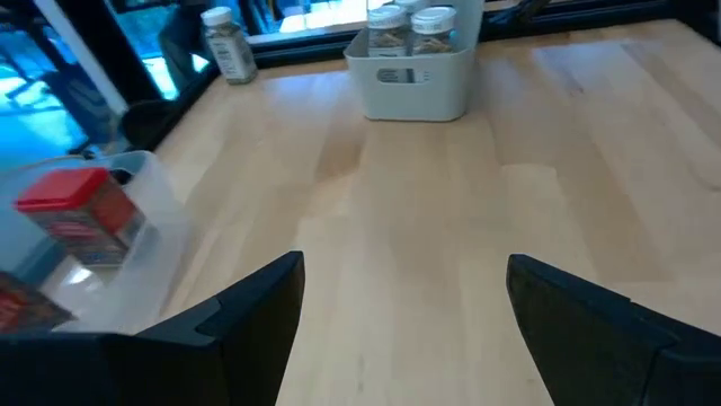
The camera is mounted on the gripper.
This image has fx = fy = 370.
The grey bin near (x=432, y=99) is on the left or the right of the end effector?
right
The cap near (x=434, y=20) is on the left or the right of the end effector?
right
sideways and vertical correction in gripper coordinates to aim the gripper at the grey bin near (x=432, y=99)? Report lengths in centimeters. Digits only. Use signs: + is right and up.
6.3, 2.9
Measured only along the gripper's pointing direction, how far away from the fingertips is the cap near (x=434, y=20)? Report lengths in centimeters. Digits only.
29.5
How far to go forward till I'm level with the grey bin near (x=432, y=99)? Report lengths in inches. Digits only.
12.5
